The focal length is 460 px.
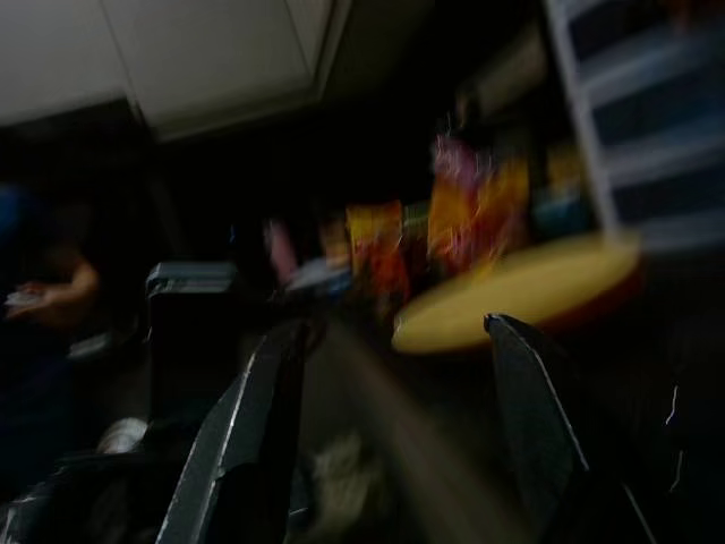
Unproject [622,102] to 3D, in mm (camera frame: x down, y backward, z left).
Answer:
(-184, -549, -309)

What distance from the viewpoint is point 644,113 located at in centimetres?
53.9

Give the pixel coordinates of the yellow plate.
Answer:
[515, 295]

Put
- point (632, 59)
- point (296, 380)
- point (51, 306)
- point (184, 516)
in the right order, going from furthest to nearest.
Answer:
1. point (51, 306)
2. point (632, 59)
3. point (296, 380)
4. point (184, 516)

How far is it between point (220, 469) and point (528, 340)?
0.197ft

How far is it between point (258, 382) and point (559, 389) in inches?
2.01

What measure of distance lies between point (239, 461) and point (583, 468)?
49 millimetres

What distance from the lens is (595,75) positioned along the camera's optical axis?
561 mm

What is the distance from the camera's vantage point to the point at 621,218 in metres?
0.582

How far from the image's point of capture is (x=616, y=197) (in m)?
0.580

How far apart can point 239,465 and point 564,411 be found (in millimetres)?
50

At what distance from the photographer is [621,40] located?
1.758 feet

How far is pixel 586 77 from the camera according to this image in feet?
1.870

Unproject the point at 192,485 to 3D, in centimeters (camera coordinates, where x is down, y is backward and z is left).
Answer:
(3.2, -6.5, 2.4)

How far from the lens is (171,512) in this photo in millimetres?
64

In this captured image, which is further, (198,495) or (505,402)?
(505,402)

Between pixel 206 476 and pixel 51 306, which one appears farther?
pixel 51 306

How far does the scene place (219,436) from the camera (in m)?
0.070
